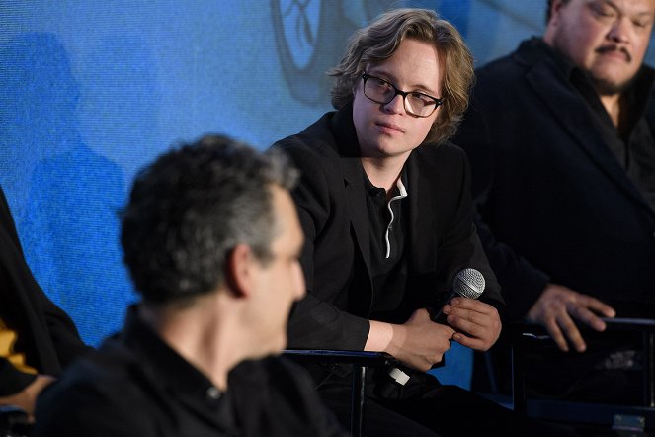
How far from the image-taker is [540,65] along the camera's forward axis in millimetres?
7223

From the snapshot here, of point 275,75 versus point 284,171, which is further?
point 275,75

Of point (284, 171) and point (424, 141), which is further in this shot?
point (424, 141)

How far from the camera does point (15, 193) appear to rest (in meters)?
6.25

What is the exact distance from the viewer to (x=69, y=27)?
6328 mm

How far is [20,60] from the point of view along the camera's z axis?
6262mm

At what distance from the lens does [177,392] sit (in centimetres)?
258

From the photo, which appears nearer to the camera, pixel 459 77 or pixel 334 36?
pixel 459 77

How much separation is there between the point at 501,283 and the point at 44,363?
2.56 m

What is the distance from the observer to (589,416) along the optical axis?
619cm

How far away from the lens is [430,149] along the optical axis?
5891 millimetres

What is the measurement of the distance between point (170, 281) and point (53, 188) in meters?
3.82

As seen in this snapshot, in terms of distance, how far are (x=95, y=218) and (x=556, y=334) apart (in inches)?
64.8

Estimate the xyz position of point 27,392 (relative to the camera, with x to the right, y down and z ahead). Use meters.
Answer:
(-0.64, 0.37, 3.90)

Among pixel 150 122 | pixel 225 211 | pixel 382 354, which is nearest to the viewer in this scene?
pixel 225 211

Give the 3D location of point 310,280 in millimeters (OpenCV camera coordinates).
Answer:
(-45, 167, 4988)

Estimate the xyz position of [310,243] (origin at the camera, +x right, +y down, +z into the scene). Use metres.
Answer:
(-0.05, 0.07, 5.04)

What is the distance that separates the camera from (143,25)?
6465 millimetres

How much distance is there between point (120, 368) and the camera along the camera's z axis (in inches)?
101

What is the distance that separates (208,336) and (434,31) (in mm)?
2881

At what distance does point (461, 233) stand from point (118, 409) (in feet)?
11.6

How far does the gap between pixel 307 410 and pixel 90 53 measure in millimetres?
3507

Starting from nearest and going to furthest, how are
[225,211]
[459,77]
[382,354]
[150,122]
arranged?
[225,211] < [382,354] < [459,77] < [150,122]
